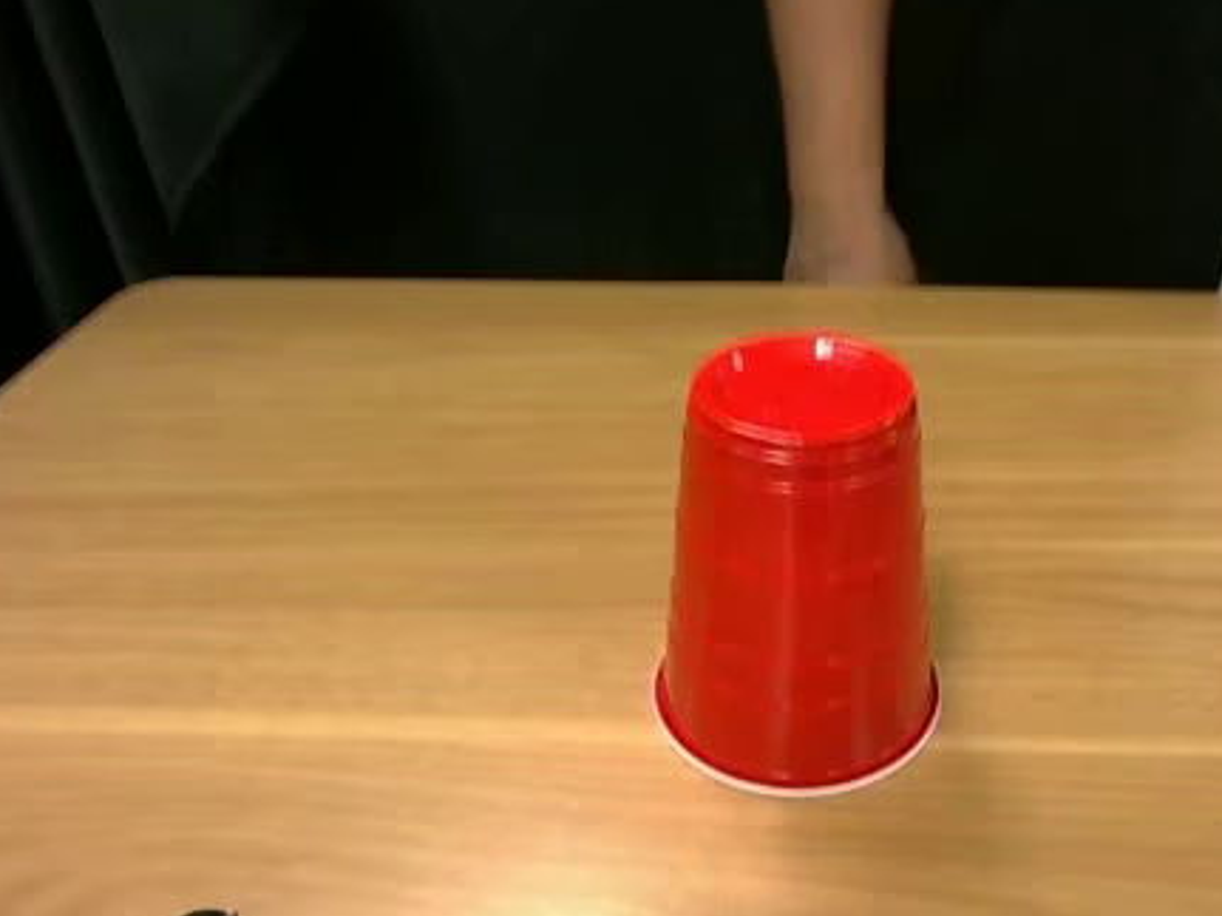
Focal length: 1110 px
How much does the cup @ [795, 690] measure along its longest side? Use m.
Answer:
0.136 m end to end.
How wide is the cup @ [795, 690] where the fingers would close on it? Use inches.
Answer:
Around 2.8 in, I'd say.
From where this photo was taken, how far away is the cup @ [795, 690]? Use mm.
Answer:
I'd estimate 318 mm.
